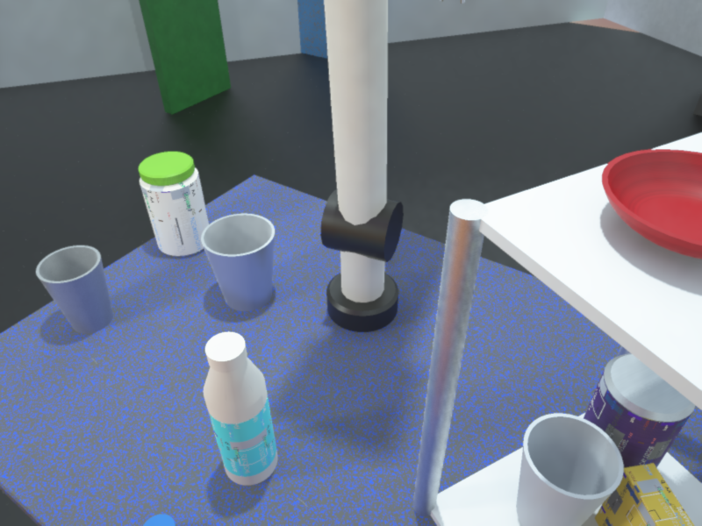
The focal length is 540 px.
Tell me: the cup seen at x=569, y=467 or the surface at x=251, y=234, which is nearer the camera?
cup seen at x=569, y=467
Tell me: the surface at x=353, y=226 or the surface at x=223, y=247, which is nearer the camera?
surface at x=353, y=226
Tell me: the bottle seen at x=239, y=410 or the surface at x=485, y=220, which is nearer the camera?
surface at x=485, y=220
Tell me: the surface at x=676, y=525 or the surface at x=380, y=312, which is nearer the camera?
surface at x=676, y=525
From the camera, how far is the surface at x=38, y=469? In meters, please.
0.510
